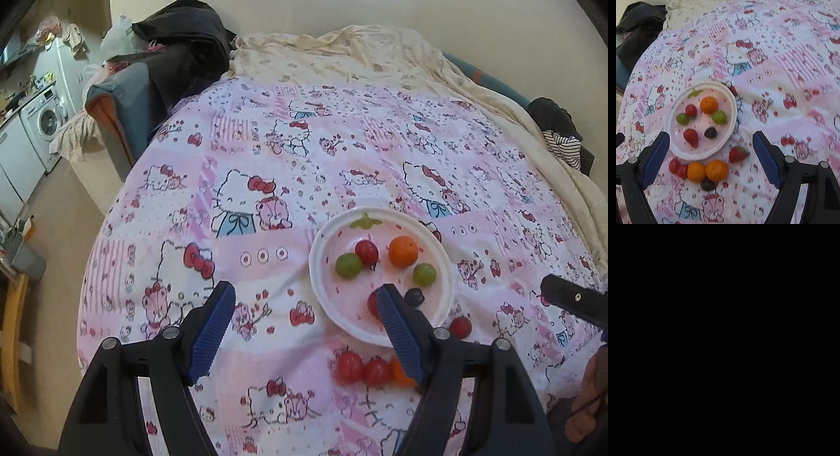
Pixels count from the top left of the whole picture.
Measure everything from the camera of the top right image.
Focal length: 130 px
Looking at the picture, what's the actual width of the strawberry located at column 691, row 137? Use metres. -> approx. 0.041 meters
